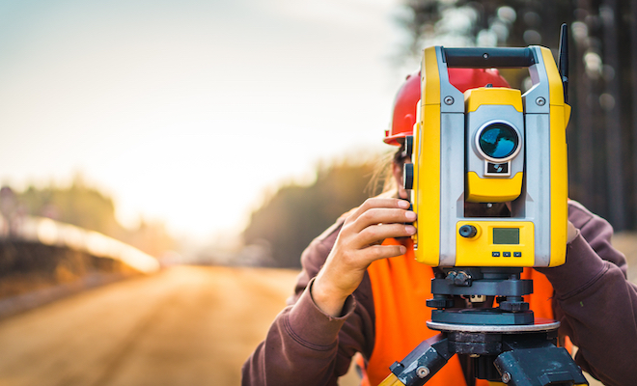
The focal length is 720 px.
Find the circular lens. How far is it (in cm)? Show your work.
Position in the image: (498, 141)
Edges: (478, 142), (518, 140)
Span in pixels = sqrt((518 - 478)^2 + (142 - 140)^2) = 40 px
True span ≈ 5.5 cm
Depth = focal length * true span / span in pixels = 720 * 5.5 / 40 = 99.0 cm
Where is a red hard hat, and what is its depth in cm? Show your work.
Position in the image: (413, 96)
Edges: (385, 130), (495, 68)
Span in pixels = sqrt((495 - 385)^2 + (130 - 68)^2) = 126 px
True span ≈ 23.0 cm
Depth = focal length * true span / span in pixels = 720 * 23.0 / 126 = 131.4 cm
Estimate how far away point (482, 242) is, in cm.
96.2
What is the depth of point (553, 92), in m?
0.99
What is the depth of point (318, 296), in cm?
109.1
